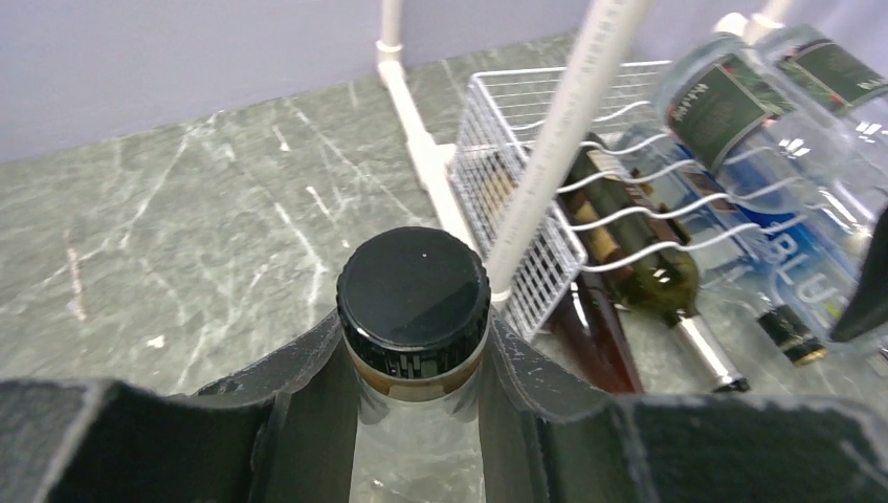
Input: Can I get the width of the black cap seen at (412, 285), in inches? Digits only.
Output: 1.2
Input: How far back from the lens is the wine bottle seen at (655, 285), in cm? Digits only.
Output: 39.9
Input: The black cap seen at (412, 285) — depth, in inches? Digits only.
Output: 3.6
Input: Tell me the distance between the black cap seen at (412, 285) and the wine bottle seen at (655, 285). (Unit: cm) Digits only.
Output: 36.5
